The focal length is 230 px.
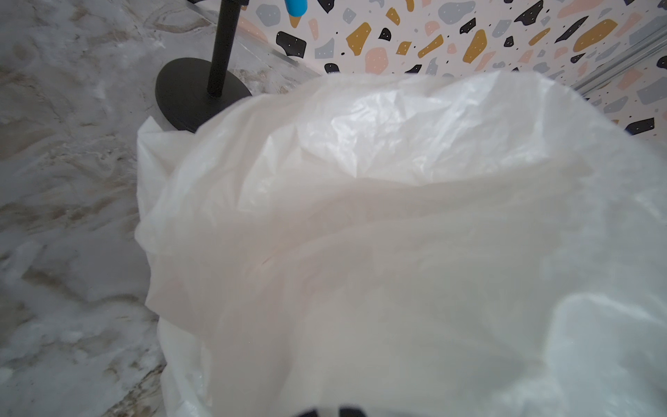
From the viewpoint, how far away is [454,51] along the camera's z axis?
0.487 meters

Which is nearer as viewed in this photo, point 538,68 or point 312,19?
point 312,19

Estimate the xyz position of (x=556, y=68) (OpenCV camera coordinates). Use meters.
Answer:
(0.529, -0.329, 0.545)

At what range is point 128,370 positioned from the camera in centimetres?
17.9

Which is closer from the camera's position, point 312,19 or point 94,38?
point 94,38

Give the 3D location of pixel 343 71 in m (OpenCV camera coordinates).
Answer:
(0.027, -0.292, 0.496)

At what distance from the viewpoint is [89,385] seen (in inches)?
6.53

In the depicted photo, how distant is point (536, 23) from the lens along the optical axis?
456 millimetres

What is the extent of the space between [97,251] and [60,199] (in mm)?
50

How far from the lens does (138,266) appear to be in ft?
0.670

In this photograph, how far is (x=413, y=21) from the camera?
42.9 centimetres

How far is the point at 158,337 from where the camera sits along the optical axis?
7.65 inches

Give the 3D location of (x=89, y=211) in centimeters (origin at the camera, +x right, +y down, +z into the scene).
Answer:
(-20.6, -0.6, 19.9)

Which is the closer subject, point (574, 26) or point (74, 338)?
point (74, 338)

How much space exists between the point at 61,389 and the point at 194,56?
1.136ft

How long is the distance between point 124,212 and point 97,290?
0.210 feet

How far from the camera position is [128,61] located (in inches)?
10.26

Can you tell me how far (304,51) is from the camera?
45.2 centimetres

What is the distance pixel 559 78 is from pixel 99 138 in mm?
887

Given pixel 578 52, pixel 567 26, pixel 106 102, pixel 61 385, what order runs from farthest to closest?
pixel 578 52, pixel 567 26, pixel 106 102, pixel 61 385

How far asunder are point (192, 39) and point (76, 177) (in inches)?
9.08

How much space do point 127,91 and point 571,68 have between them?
0.866 m

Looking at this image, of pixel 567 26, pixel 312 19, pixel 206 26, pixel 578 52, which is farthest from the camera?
pixel 578 52
